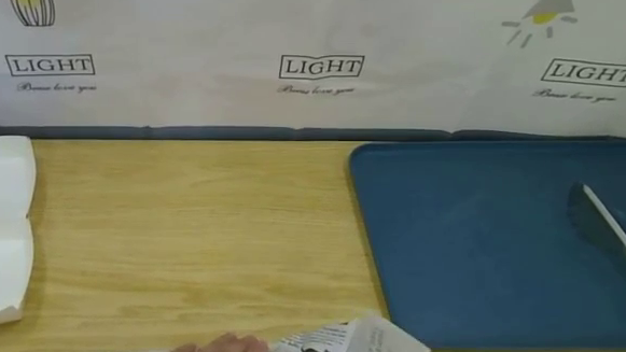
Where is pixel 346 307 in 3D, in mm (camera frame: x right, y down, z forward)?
(28, 137, 535)

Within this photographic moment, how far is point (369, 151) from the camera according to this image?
26.31 inches

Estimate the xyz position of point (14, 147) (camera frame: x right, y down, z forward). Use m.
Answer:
(-0.329, -0.033, 0.549)

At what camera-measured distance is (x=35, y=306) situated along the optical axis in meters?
0.478

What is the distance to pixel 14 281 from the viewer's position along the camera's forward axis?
0.453m

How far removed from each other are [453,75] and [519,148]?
144 millimetres

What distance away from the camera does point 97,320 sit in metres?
0.481

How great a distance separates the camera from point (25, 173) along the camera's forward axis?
1.742ft

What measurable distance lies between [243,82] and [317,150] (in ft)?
0.441

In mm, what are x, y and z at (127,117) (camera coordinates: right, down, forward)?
(-220, -77, 614)

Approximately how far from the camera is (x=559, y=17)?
586 mm

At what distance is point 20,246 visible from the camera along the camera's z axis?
18.82 inches

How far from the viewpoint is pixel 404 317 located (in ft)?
1.760

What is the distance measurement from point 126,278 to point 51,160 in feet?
0.666

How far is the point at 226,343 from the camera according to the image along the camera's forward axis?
1.465 ft
